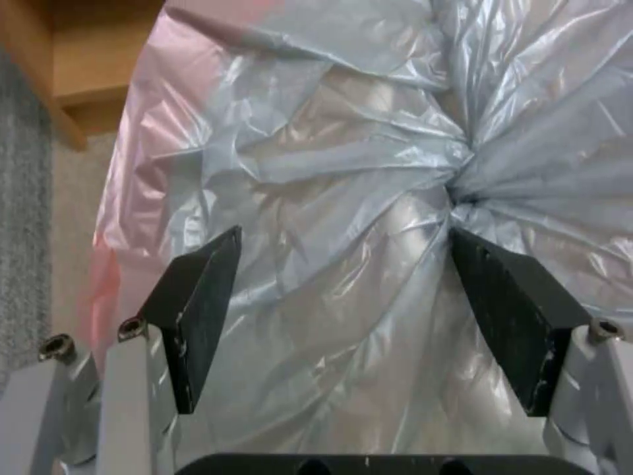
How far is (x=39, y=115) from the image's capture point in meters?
0.418

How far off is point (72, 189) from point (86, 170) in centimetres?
2.3

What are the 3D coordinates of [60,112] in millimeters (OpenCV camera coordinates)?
(-289, -104, 361)

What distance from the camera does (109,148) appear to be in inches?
16.38

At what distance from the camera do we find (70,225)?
384mm

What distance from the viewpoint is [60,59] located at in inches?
14.31

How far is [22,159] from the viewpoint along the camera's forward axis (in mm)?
397

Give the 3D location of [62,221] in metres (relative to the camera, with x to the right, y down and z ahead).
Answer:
(-0.304, -0.013, 0.384)

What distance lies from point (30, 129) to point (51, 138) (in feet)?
0.094

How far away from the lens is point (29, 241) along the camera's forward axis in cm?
37.1

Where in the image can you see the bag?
(343, 165)

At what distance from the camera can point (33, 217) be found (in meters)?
0.380

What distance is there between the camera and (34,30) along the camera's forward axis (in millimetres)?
336

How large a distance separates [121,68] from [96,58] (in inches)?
1.18

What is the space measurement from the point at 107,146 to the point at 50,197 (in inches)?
3.06
